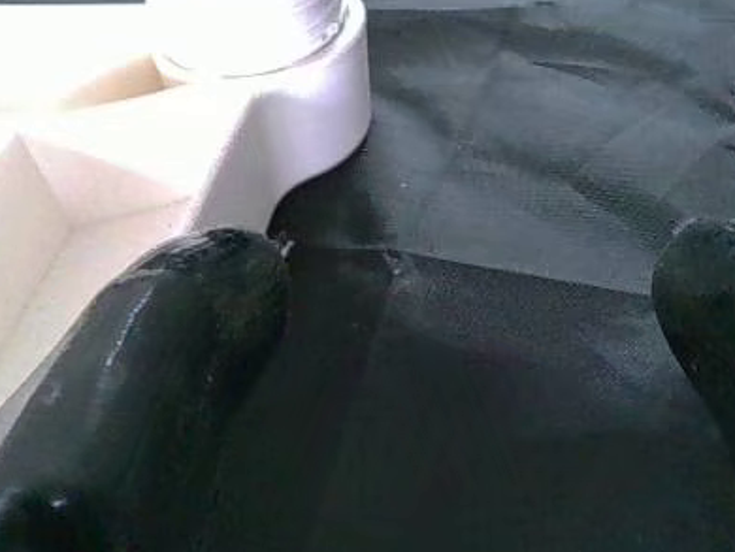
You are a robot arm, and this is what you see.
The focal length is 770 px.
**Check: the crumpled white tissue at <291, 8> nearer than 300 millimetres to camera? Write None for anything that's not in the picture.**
None

**Point to a black cloth, then give the depth in millimeters. Write None for anything that's not in the picture.**
<549, 200>, 185 millimetres

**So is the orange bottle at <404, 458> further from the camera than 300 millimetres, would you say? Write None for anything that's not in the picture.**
None

**what is distance of the spot at <556, 185> to the camera
(Unit: millimeters) Digits only.**
188

**When you look at this photo, can you tell me which of the two, the spot at <619, 432> or the spot at <4, 366>, is positioned farther away from the camera that took it?**
spot at <4, 366>

